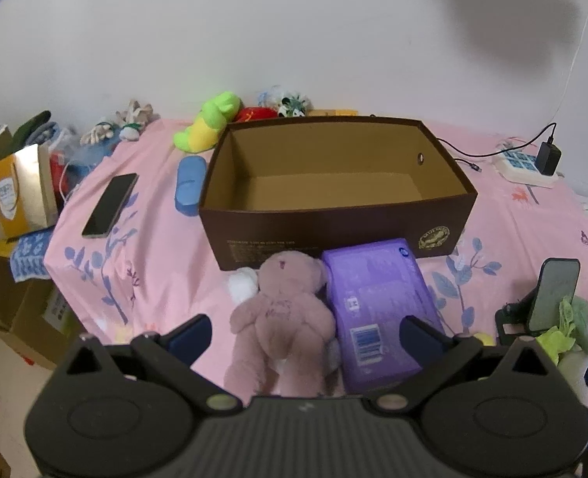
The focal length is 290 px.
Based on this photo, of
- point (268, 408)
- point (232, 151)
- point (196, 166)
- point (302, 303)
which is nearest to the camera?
point (268, 408)

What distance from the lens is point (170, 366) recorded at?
0.245ft

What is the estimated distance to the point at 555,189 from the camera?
18.86 inches

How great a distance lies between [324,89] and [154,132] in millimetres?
463

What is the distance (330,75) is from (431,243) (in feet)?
1.62

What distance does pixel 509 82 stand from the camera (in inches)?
20.48

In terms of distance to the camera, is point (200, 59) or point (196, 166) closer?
point (196, 166)

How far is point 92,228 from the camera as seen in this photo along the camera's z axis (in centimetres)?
47.1

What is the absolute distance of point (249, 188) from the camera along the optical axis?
496 millimetres

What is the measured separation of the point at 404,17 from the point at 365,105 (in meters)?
0.26

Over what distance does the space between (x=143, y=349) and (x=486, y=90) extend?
0.84m

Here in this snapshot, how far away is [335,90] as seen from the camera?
2.127 ft

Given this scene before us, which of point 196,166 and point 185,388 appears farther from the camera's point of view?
point 196,166

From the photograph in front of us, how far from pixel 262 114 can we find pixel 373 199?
1.050 ft

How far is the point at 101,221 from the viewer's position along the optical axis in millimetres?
482

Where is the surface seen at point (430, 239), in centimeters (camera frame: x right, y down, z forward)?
(17.3, 0.0, 34.1)

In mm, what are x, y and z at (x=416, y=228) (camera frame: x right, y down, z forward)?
(144, -13, 320)

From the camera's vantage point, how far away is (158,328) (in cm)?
38.0

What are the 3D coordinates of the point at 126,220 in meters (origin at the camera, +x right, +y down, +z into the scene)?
(-0.319, -0.036, 0.486)

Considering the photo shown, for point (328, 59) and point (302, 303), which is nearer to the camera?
point (302, 303)

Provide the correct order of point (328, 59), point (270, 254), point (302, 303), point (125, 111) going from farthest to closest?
point (125, 111), point (328, 59), point (270, 254), point (302, 303)

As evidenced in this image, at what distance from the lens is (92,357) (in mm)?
75

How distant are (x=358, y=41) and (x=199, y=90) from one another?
0.42 metres
